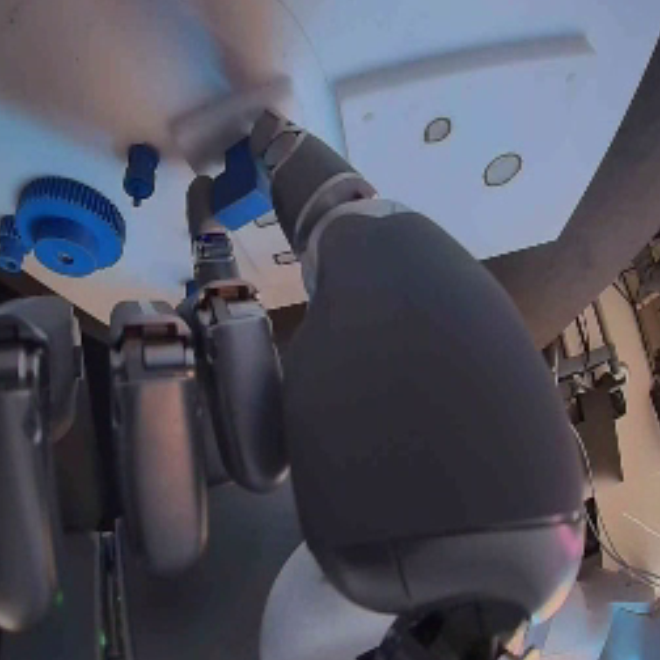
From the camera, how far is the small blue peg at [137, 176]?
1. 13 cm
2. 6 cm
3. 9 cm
1
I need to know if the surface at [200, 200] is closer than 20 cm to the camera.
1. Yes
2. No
1
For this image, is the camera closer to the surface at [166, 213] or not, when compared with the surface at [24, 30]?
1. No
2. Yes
1
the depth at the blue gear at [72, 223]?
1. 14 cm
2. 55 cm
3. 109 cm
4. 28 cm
1
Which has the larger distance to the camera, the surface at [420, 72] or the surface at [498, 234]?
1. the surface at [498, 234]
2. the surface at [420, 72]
1
